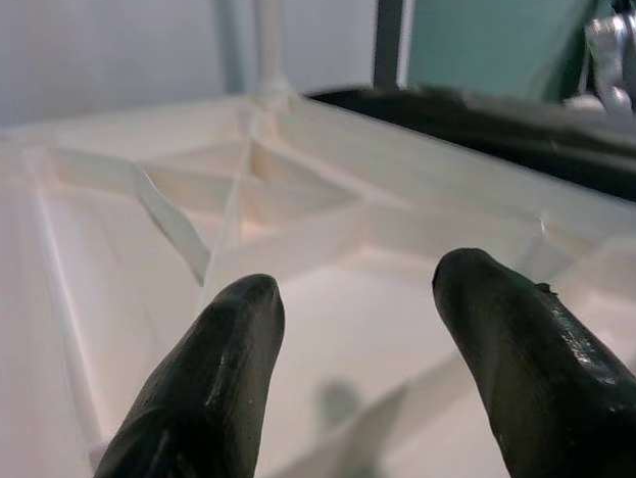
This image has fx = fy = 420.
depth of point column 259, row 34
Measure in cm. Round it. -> 50
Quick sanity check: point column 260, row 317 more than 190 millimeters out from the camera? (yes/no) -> no
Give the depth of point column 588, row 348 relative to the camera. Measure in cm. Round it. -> 6
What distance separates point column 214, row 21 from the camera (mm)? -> 550
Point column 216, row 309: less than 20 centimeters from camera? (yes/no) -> yes
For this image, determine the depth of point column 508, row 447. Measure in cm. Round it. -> 7
